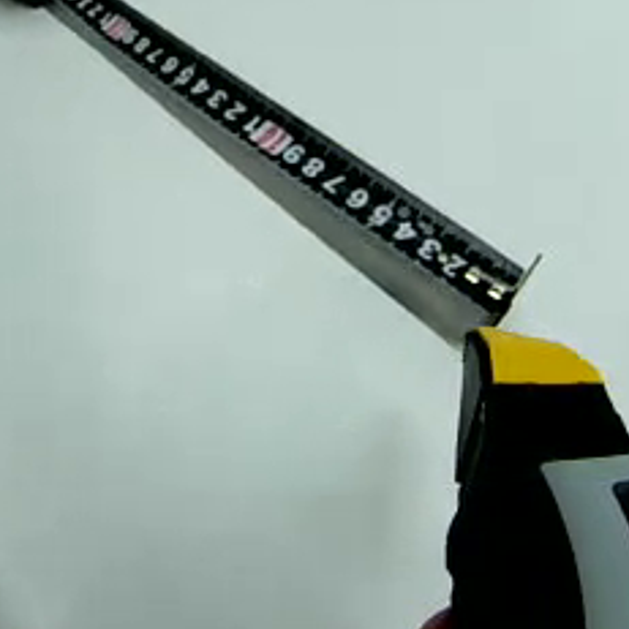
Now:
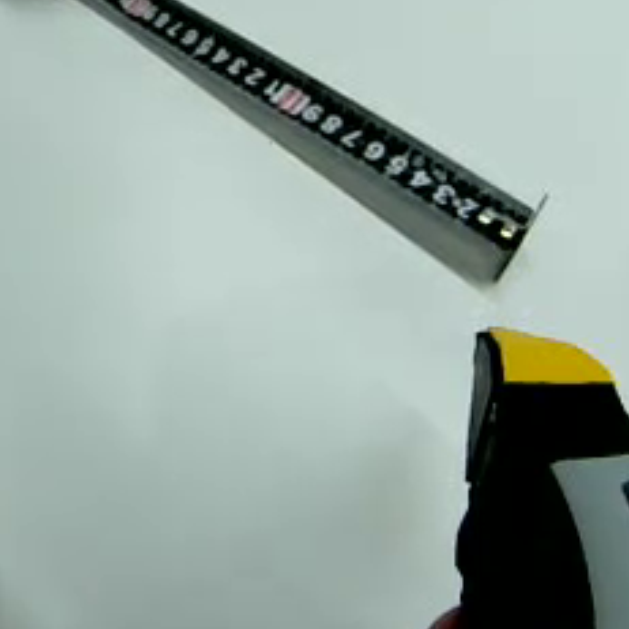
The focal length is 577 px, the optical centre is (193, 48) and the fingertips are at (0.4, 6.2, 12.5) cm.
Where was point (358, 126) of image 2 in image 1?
[341, 171]
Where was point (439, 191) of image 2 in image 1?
[425, 246]
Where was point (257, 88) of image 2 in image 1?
[236, 124]
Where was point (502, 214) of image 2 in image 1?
[491, 274]
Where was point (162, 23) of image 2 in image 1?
[141, 48]
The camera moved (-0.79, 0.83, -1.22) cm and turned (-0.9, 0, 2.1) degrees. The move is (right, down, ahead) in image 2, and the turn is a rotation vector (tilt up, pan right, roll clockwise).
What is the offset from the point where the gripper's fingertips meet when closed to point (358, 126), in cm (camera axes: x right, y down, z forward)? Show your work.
Same point in image 1: (341, 171)
Lens distortion: small
Without the rotation = (341, 171) rotated by (0.9, 0, -2.1) degrees = (345, 156)
Parallax in y = 156 − 126 = 30 px
Pixels from centre = 156 − 48 = 108 px
Depth = (focal length × move down − pixels from centre × move ahead) ÷ parallax = (577 × 0.83 − 108 × (-1.22)) ÷ 30 = (478.91 − (-131.76)) ÷ 30 = 610.67 ÷ 30 = 20.4 cm
Right of the camera ≈ 6.0 cm
Down from the camera ≈ 2.9 cm
From the fingertips = (right, down, depth) − fingertips = (6.0, 2.9, 20.4) − (0.4, 6.2, 12.5) = (5.6, -3.3, 7.9) cm
If I closed now, would that point be between the fingertips? no
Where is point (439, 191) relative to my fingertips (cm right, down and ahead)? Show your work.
Same point in image 1: (425, 246)
Lens distortion: too large to triangulate
Estimated depth ≈ 17.4 cm
Right of the camera ≈ 8.1 cm
Down from the camera ≈ 4.7 cm
From the fingertips = (right, down, depth) − fingertips = (8.1, 4.7, 17.4) − (0.4, 6.2, 12.5) = (7.7, -1.5, 4.9) cm
If I closed now, would that point be between the fingertips? no
